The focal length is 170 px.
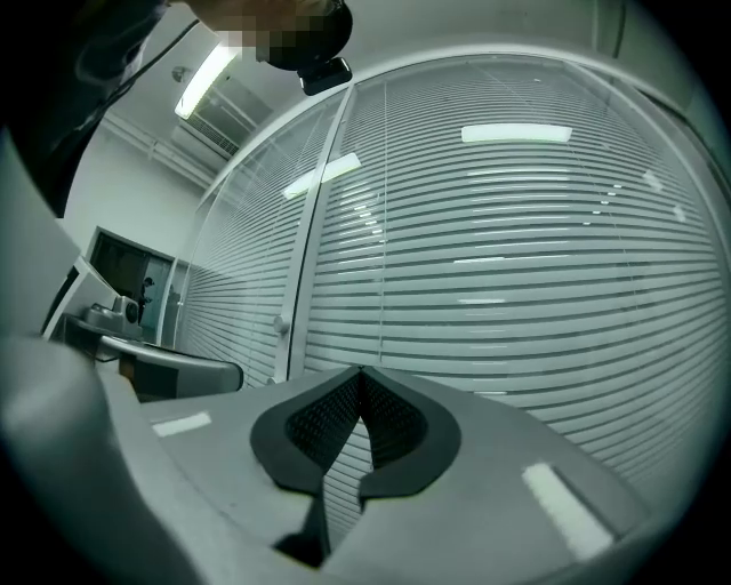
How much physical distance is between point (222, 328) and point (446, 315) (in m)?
0.657

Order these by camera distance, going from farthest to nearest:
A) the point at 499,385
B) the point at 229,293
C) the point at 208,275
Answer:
the point at 208,275, the point at 229,293, the point at 499,385

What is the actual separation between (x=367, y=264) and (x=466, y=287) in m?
0.159

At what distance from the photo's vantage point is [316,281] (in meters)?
0.330

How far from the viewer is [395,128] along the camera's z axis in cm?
36.2

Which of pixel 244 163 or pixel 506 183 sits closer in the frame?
pixel 506 183

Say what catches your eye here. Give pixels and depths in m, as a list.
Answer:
- blinds [513, 263]: 0.189 m

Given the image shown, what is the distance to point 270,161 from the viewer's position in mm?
695

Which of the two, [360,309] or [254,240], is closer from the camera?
[360,309]

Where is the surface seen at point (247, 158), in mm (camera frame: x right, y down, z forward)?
(-901, -991, 969)

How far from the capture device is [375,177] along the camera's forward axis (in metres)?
0.338

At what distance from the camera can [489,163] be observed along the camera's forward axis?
0.760ft

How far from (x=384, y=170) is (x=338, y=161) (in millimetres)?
167

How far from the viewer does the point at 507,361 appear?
166 mm

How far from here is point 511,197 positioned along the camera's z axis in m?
0.206

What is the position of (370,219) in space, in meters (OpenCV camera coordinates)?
(0.009, -0.130, 0.313)

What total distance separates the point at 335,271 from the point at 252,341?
297 mm

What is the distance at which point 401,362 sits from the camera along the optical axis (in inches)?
8.85
